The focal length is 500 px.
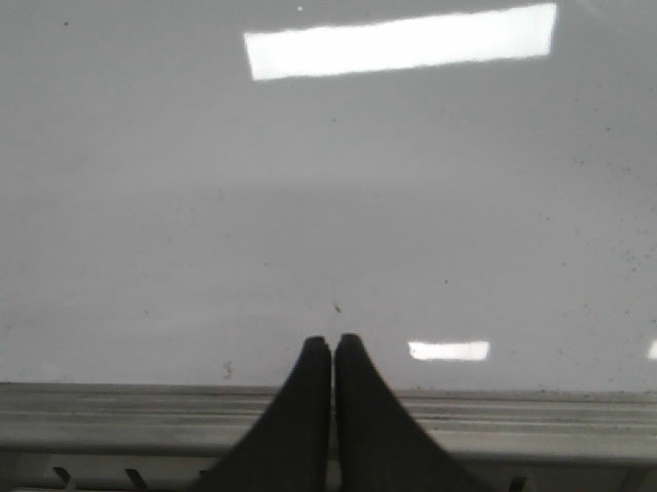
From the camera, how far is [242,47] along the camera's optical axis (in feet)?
0.584

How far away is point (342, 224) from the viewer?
17.8 cm

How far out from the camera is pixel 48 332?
0.586ft

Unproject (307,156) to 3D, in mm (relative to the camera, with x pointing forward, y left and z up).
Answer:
(179, 9, 28)

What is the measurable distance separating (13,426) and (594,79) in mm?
233

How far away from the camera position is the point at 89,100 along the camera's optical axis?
0.179 meters

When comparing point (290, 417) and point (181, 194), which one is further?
point (181, 194)

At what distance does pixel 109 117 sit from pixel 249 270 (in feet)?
0.241

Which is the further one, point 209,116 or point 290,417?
point 209,116

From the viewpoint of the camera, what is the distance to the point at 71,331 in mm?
179

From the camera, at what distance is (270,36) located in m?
0.178

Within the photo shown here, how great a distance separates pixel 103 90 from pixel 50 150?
0.093ft

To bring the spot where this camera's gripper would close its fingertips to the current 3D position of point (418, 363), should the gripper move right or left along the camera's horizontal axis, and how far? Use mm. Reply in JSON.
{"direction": "right", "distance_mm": 29}

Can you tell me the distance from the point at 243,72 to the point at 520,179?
10.5 cm

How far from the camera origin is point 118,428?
0.172m

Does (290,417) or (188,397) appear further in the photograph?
(188,397)

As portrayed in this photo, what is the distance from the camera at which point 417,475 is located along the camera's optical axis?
64 mm

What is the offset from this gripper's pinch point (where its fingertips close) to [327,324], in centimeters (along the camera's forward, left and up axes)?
(6.0, 0.2, 0.0)

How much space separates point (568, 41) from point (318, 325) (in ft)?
0.433

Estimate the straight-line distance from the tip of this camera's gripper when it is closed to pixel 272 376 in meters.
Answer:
0.065

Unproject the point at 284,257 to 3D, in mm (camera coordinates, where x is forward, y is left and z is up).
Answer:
(178, 17, -8)

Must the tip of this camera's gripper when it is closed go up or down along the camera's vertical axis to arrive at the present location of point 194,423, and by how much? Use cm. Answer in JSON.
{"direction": "down", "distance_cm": 3.3}

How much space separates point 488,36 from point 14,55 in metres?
0.168

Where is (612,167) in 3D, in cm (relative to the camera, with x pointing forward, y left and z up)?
(17.8, -9.8, 2.4)

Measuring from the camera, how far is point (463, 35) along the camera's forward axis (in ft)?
0.577
